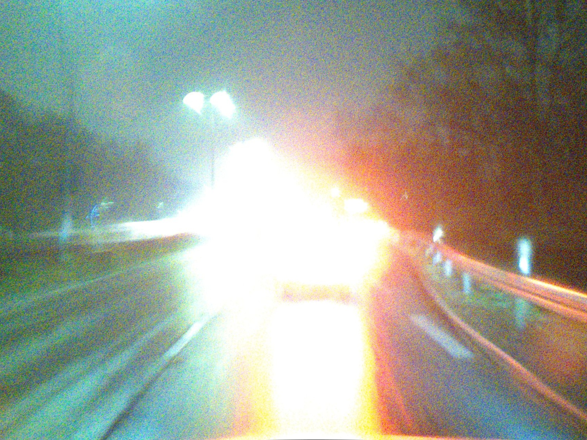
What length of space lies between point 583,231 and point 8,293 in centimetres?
1173

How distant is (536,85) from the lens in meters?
22.9

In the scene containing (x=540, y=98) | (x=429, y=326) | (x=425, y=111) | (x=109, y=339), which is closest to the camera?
(x=109, y=339)

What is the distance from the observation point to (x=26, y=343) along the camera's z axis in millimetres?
7263

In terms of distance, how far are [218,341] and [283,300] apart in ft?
13.2

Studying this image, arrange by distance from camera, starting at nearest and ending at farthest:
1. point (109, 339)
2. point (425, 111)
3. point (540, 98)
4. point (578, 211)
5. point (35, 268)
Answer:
point (109, 339) → point (578, 211) → point (35, 268) → point (540, 98) → point (425, 111)

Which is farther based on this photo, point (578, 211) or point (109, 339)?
point (578, 211)

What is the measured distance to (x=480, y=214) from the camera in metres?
28.4

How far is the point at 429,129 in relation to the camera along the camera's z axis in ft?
95.2

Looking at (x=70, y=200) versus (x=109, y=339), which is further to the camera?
(x=70, y=200)

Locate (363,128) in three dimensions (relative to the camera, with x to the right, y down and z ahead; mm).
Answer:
(6282, -7863, 53020)

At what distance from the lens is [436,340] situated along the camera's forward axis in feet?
24.7

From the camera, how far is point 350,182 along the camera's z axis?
242 feet

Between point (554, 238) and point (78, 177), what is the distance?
42.6ft

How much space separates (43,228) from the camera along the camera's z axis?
154ft

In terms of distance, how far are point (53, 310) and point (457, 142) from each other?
21487 millimetres

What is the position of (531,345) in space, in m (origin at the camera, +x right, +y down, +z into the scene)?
(2.85, 1.44, 7.02)

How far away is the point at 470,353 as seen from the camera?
682cm

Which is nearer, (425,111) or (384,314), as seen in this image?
(384,314)

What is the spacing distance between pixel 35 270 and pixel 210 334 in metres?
8.19

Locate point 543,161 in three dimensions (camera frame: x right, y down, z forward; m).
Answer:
(8.71, -1.94, 20.31)

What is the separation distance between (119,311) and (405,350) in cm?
509

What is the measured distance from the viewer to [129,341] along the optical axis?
291 inches
